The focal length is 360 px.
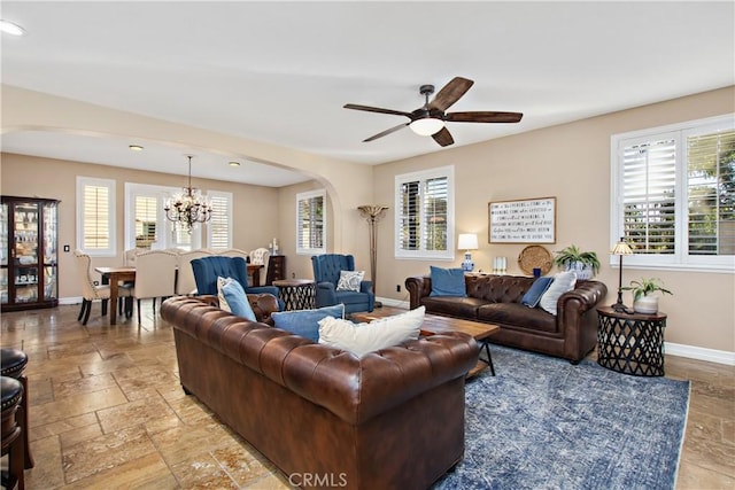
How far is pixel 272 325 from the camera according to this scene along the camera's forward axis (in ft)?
7.53

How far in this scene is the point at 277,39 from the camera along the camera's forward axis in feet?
8.75

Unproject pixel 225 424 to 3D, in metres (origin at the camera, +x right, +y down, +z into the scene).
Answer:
(-0.91, 1.15, 2.30)

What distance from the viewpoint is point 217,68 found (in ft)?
10.2

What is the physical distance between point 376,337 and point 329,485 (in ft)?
2.04

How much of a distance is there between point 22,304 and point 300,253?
4905 millimetres

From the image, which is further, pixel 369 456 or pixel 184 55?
pixel 184 55

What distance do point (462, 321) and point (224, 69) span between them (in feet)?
10.3

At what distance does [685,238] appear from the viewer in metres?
3.69

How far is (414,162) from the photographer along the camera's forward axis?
20.6 ft

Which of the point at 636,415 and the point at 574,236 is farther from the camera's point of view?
the point at 574,236

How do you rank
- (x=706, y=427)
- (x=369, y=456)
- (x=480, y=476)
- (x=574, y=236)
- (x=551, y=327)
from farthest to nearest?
(x=574, y=236), (x=551, y=327), (x=706, y=427), (x=480, y=476), (x=369, y=456)

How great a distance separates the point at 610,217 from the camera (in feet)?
13.6

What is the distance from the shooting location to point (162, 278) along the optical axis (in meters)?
5.21

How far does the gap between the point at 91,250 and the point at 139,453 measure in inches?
243

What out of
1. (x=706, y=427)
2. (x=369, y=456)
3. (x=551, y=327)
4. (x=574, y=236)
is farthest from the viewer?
(x=574, y=236)

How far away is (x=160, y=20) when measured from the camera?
2436 mm

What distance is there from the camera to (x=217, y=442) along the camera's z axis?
2.16m

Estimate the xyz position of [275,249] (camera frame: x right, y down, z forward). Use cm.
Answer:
(-230, 11, 893)

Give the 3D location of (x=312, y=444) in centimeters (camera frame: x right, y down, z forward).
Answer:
(-23, 86, 154)

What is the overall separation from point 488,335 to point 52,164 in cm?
771

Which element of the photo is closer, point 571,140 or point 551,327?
point 551,327

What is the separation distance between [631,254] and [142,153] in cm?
700
